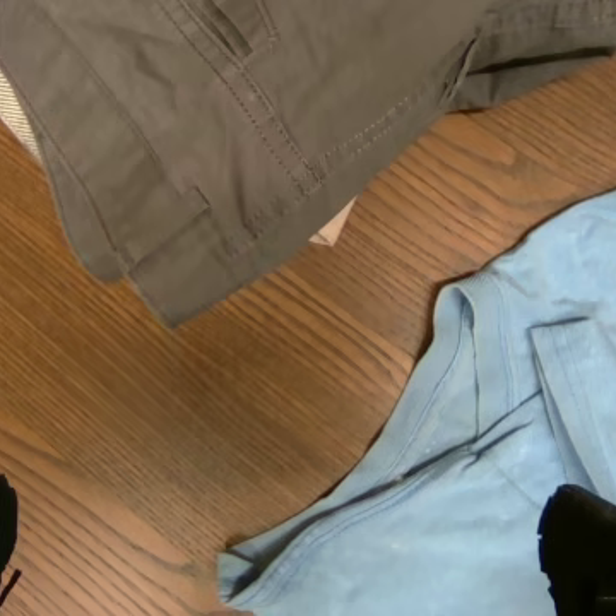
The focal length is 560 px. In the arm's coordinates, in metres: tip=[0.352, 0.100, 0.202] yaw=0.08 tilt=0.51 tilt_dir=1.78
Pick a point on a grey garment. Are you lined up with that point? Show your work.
Grey garment: pixel (225, 110)
Spot straight below the gripper: (309, 391)
Offset right in the picture ~ -0.035 m
Offset up in the picture ~ 0.126 m
Picture right, in the arm's axes = (cos(yaw), sin(yaw)) = (cos(0.08), sin(0.08)) = (0.997, 0.080)
Picture up, in the arm's axes = (-sin(yaw), cos(yaw)) = (-0.080, 0.997)
Move = offset right * picture right + offset up * picture up = -0.035 * (0.997, 0.080) + 0.126 * (-0.080, 0.997) = (-0.045, 0.123) m
Goal = tip + move = (0.352, 0.100) + (-0.045, 0.123) = (0.307, 0.223) m
Length of the move = sqrt((-0.045)**2 + 0.123**2) = 0.131 m
Lined up (within 0.02 m)? 0.131 >= 0.02, so no
